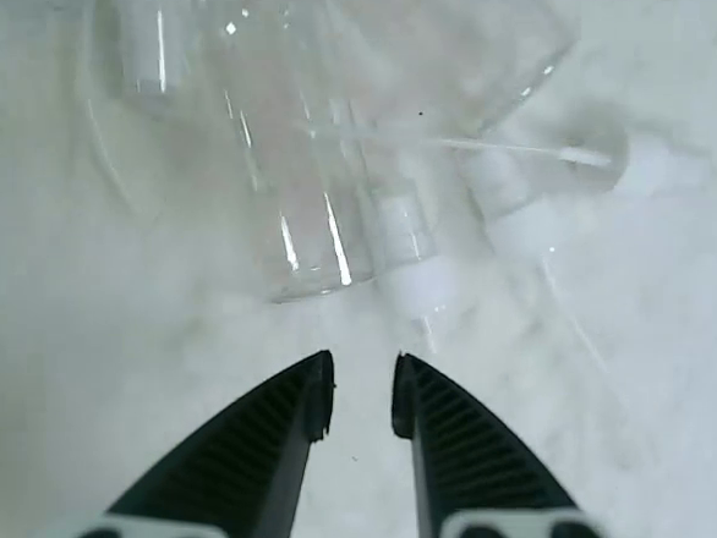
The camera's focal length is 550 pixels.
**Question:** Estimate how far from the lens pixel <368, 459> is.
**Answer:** ~197 mm

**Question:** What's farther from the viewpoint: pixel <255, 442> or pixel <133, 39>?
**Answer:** Pixel <133, 39>

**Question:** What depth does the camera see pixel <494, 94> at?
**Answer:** ~188 mm

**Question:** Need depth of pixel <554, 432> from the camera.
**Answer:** ~202 mm

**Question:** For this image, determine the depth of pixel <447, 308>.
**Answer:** ~194 mm

